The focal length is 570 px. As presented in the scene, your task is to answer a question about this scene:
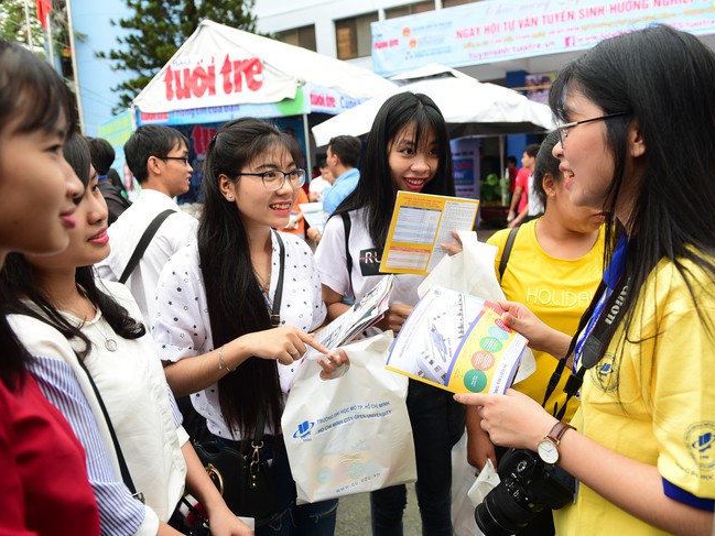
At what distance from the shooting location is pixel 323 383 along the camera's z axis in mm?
1654

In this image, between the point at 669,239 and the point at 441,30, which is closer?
the point at 669,239

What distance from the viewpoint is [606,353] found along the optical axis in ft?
3.64

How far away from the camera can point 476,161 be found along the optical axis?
12.6m

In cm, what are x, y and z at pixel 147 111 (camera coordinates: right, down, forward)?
(-322, -239, 884)

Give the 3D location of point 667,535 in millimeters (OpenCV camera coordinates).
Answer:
(568, 491, 1035)

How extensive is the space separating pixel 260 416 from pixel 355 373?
34 centimetres

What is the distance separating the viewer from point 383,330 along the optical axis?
6.89 feet

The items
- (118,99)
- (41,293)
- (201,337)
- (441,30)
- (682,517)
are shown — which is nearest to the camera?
(682,517)

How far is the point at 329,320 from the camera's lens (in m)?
2.25

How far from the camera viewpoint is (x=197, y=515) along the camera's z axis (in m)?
1.44

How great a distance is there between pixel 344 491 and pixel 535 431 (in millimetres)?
731

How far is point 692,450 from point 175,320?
4.43 ft

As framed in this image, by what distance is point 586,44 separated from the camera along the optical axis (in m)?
10.6

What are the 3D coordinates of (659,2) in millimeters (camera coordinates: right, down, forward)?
(5174, -4549, 9682)

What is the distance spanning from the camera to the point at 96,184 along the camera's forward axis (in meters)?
1.55

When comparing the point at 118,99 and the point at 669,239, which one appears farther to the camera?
the point at 118,99

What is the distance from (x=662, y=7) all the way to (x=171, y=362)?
10.9 metres

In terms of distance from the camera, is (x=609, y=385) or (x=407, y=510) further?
(x=407, y=510)

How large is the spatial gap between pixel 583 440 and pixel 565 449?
39 millimetres

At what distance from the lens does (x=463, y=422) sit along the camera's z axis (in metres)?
2.21

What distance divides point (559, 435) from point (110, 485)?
0.85m

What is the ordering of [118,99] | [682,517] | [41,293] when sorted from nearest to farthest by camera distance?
1. [682,517]
2. [41,293]
3. [118,99]
